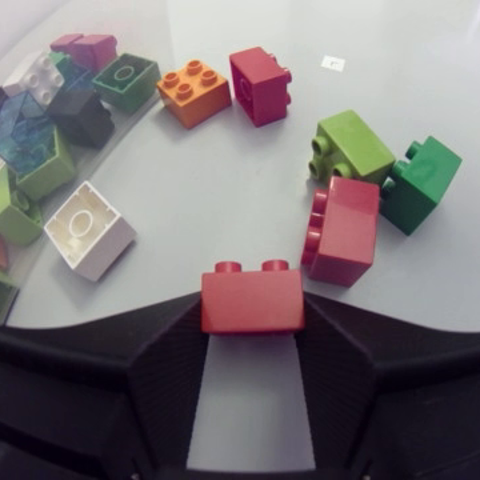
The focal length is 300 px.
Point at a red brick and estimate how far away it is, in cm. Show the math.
Position in the image: (252, 296)
Opposite edges: (200, 298), (303, 295)
Size in pixels = sqrt((303 - 200)^2 + (298 - 295)^2) = 103 px
Actual size ≈ 3.2 cm
Distance from the camera = focal length * actual size / size in pixels = 300 * 3.2 / 103 = 9.3 cm
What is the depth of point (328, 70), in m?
0.182
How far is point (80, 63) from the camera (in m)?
0.108
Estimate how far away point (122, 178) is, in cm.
15.3
